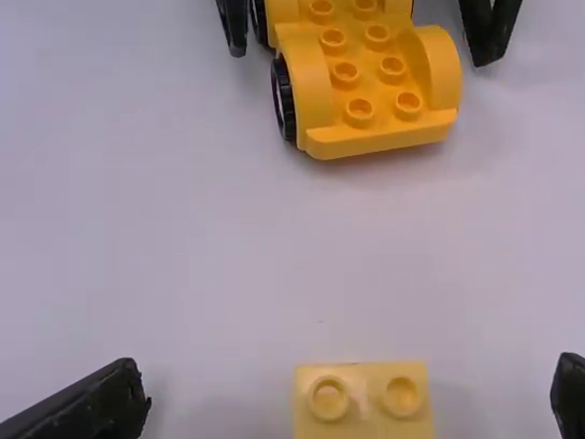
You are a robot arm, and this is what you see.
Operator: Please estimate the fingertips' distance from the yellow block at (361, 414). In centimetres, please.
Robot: About 0.8 centimetres
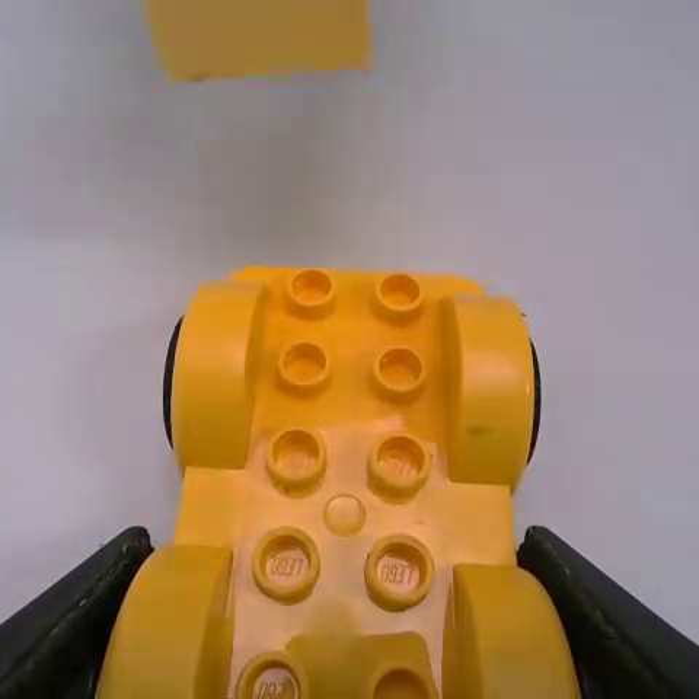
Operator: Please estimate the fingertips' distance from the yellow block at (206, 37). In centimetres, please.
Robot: About 8.7 centimetres
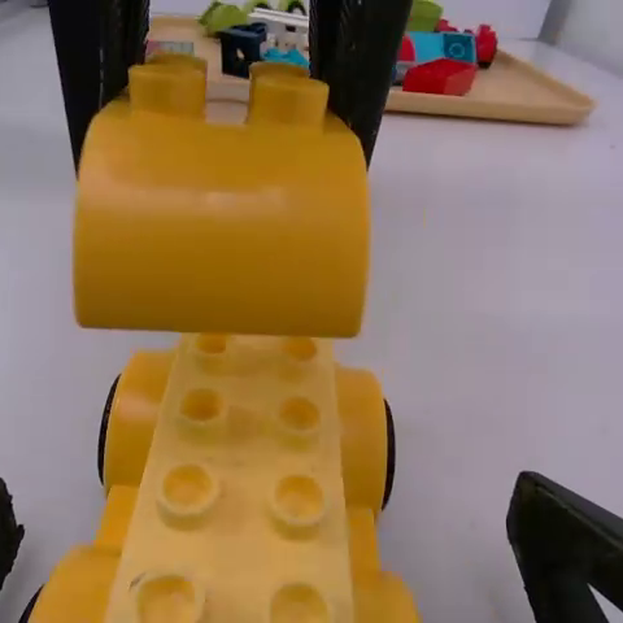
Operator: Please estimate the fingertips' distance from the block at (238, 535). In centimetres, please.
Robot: About 3.1 centimetres
